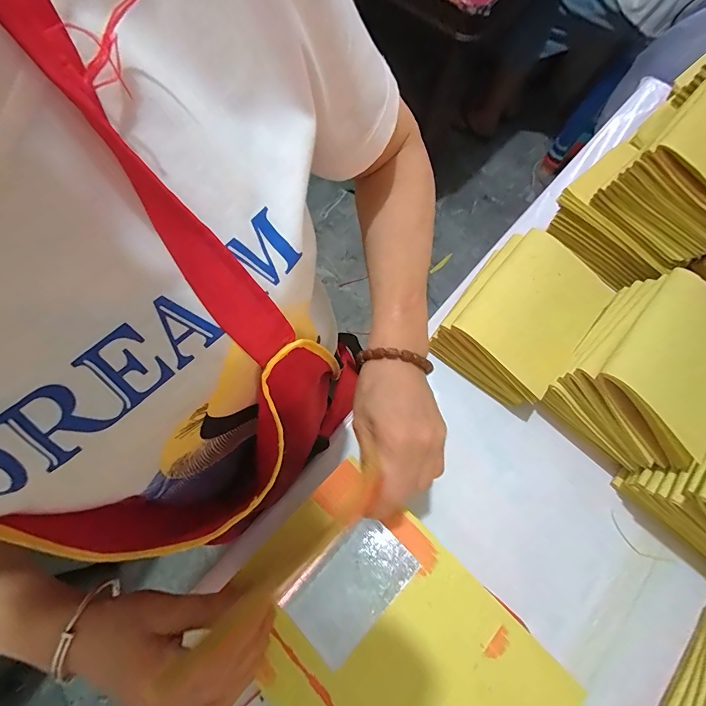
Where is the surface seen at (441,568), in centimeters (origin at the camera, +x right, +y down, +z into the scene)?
(6.7, 16.3, 29.0)

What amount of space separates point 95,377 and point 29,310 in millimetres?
33

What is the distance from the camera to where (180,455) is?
0.19 m

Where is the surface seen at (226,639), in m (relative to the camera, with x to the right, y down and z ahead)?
(-0.077, 0.173, 0.232)

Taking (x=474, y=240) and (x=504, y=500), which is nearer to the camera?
(x=504, y=500)

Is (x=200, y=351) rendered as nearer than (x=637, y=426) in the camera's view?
Yes

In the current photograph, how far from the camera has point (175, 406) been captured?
0.17 metres

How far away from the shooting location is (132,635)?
0.23 meters

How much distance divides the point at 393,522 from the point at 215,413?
0.593 feet

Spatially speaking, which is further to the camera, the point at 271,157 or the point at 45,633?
the point at 45,633

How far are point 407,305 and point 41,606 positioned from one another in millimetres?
319

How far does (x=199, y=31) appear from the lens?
0.497ft

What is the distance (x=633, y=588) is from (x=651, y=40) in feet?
4.85

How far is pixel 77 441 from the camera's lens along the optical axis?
15.3cm

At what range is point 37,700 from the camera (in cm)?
104.8

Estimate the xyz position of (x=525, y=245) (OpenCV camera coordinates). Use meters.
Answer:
(0.194, -0.121, 0.432)

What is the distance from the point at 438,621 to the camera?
0.912ft

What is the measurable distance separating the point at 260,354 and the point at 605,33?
66.15 inches

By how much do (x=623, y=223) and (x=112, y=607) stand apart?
581 millimetres

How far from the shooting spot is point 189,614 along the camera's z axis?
0.803 ft

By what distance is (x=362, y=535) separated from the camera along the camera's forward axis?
0.30 meters

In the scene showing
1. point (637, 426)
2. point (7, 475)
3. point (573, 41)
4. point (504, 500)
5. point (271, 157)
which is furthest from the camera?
point (573, 41)

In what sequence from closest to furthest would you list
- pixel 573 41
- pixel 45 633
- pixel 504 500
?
pixel 45 633
pixel 504 500
pixel 573 41
